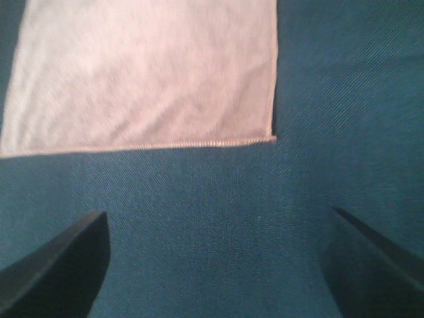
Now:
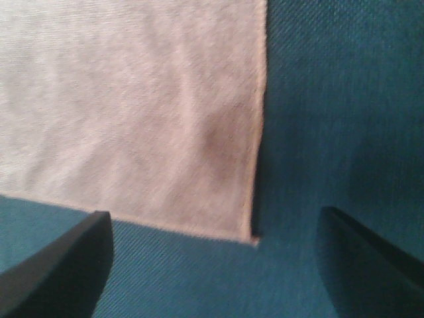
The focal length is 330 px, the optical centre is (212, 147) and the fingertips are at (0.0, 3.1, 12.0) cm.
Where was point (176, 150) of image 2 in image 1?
[224, 97]
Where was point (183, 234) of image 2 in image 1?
[227, 145]
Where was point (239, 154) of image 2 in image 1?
[264, 91]
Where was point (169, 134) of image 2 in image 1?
[220, 88]
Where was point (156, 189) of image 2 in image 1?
[209, 121]
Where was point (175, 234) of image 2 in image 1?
[222, 148]
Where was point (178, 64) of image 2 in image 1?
[228, 51]
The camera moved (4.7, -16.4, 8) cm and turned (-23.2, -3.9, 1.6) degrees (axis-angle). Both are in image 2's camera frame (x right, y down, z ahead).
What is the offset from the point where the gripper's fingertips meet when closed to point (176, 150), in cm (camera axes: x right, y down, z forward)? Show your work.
Same point in image 1: (224, 97)
Lens distortion: small
Corrected for the turn = (224, 97) rotated by (23.2, 3.9, -1.6) degrees = (247, -59)
Shift in y = -59 - 150 = -209 px
Pixels from centre = -59 - 147 = -206 px
Depth = (focal length * move down - pixels from centre * move ahead) / shift = (330 * (-16.4) - (-206) * 8) / (-209) = (-5412 - (-1648)) / (-209) = -3764 / (-209) = 18.0 cm
Right of the camera = (x - centre x) * depth / focal length = (176 - 212) * 18.0 / 330 = -2.0 cm
Down from the camera = (y - centre y) * depth / focal length = (150 - 147) * 18.0 / 330 = 0.2 cm
Offset = (right, down, depth) - fingertips = (-2.0, 0.2, 18.0) - (0.0, 3.1, 12.0) = (-2.0, -2.9, 6.0) cm
Between the fingers? no
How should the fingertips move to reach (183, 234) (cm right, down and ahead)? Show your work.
Same point in image 1: (227, 145)
Lens distortion: small
Corrected for the turn = (227, 145) rotated by (23.2, 3.9, -1.6) degrees = (250, 2)
Shift in y = 2 - 234 = -232 px
Pixels from centre = 2 - 147 = -145 px
Depth = (focal length * move down - pixels from centre * move ahead) / shift = (330 * (-16.4) - (-145) * 8) / (-232) = (-5412 - (-1160)) / (-232) = -4252 / (-232) = 18.3 cm
Right of the camera = (x - centre x) * depth / focal length = (183 - 212) * 18.3 / 330 = -1.6 cm
Down from the camera = (y - centre y) * depth / focal length = (234 - 147) * 18.3 / 330 = 4.8 cm
Offset = (right, down, depth) - fingertips = (-1.6, 4.8, 18.3) - (0.0, 3.1, 12.0) = (-1.6, 1.7, 6.3) cm
Between the fingers? no
